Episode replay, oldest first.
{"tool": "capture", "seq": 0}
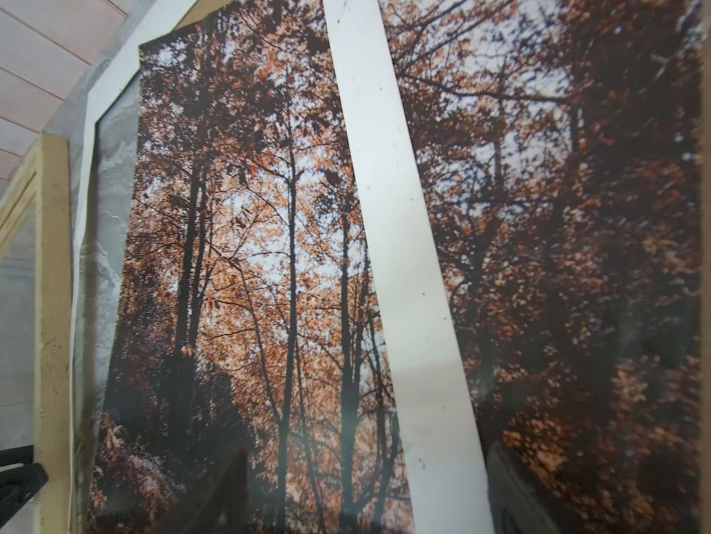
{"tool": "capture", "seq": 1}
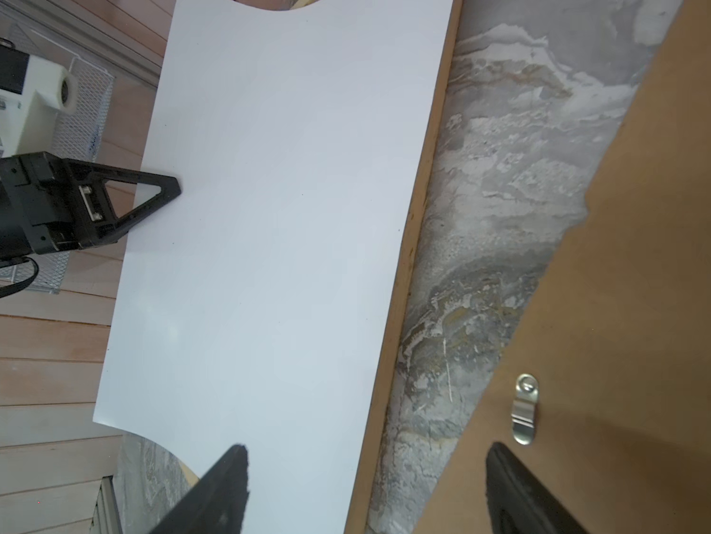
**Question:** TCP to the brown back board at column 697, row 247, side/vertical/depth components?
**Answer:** 10.2 cm right; 5.2 cm up; 2.7 cm forward

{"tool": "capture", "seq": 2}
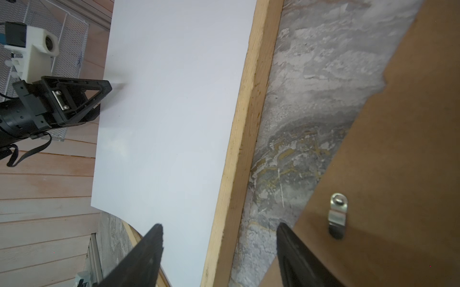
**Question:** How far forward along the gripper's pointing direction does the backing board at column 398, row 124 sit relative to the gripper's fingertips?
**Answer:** Around 1.3 cm

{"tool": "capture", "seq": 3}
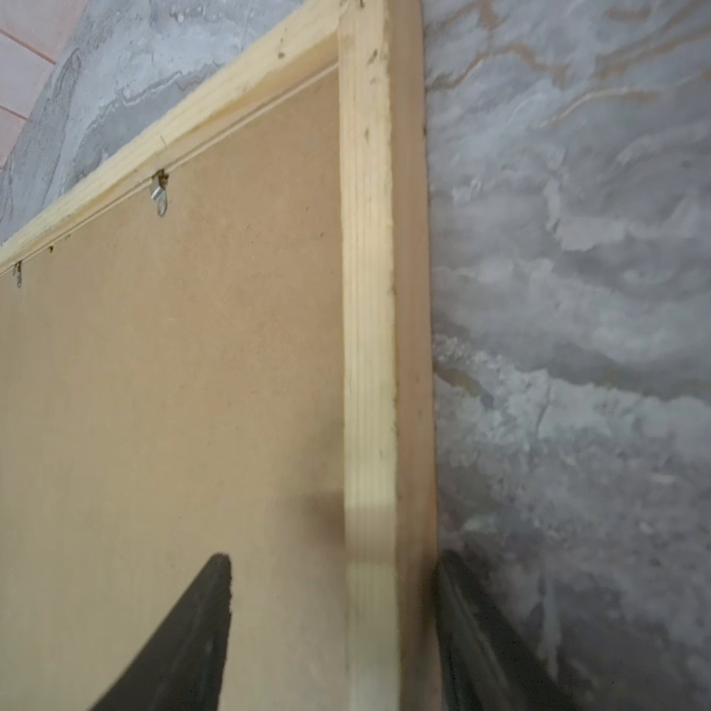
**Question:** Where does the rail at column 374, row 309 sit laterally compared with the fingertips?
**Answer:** 1.1 cm right

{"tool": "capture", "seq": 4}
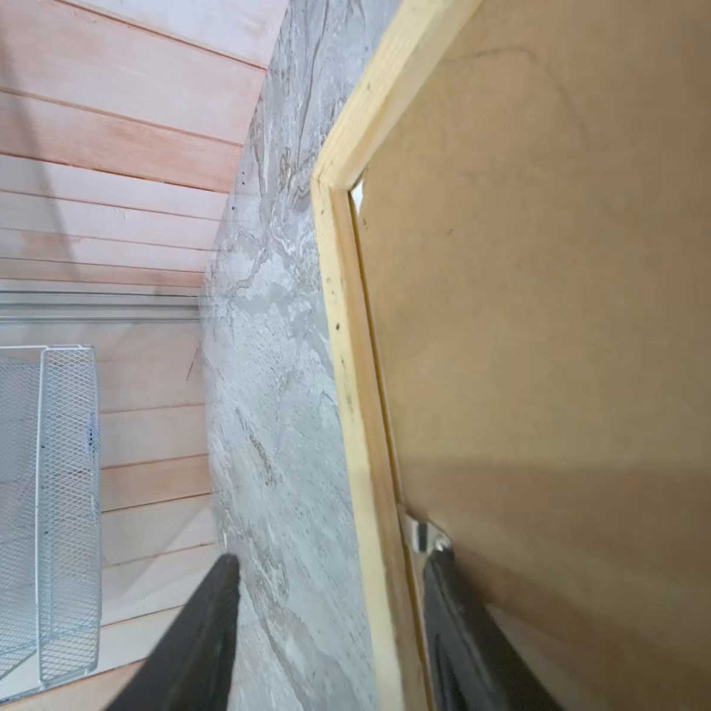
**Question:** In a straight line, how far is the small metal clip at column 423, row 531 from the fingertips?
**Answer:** Around 2.6 cm

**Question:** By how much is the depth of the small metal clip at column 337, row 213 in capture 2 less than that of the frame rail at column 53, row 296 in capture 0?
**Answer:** 18.0 cm

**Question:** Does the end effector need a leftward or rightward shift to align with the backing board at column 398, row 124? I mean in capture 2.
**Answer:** Right

